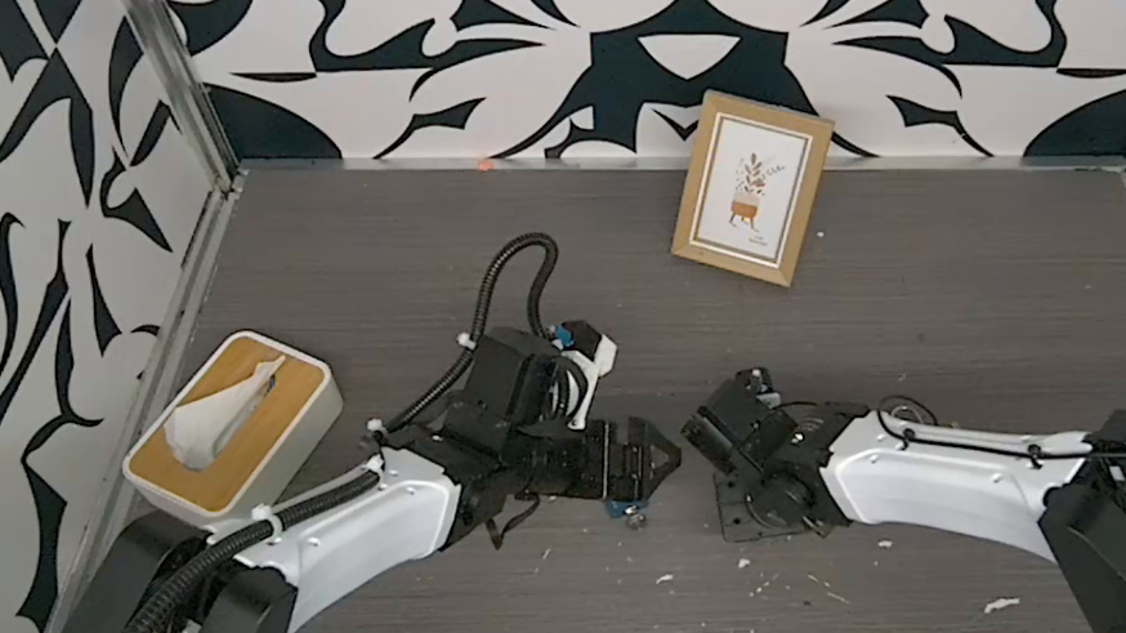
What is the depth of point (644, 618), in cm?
88.4
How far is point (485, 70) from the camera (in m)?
1.18
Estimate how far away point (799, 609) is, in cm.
88.9
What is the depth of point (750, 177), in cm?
108.9
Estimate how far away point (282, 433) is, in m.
0.93
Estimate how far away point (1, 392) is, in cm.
86.9
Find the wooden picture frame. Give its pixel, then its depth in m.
(750, 183), 1.097 m
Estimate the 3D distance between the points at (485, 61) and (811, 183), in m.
0.42
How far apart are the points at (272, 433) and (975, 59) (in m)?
0.89
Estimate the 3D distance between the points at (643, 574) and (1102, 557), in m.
0.50
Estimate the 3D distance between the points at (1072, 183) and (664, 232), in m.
0.55
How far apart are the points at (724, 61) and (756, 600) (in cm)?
62.0
